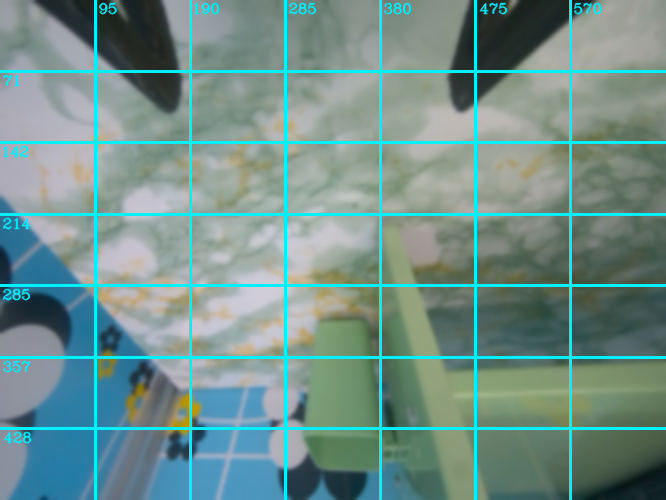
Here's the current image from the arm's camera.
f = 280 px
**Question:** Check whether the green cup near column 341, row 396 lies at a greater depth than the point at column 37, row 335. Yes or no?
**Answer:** No

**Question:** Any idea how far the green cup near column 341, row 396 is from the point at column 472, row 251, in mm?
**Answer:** About 152 millimetres

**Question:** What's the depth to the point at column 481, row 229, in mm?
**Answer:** About 222 millimetres

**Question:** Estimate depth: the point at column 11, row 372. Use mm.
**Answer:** About 233 millimetres

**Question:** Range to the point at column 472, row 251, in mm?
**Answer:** About 235 millimetres

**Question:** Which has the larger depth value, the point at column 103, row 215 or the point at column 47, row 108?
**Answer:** The point at column 103, row 215

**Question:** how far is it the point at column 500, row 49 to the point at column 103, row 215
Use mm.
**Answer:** About 255 millimetres

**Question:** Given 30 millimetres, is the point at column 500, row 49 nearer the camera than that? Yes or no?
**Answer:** No

